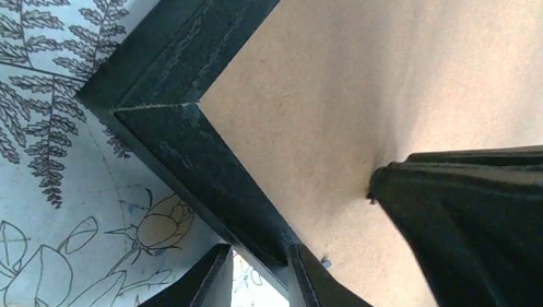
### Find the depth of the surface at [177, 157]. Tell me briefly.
11.3 centimeters.

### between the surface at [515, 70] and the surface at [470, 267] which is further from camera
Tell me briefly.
The surface at [515, 70], by depth.

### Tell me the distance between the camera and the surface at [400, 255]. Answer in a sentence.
The camera is 23.3 centimeters from the surface at [400, 255].

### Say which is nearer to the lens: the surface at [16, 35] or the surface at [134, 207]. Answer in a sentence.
The closer one is the surface at [16, 35].

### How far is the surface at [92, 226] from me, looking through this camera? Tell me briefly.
Approximately 11.1 centimeters.

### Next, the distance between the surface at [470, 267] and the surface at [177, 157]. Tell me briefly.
Estimated: 10.0 centimeters.

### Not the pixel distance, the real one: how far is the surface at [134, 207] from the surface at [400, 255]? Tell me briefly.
Somewhere around 15.6 centimeters.

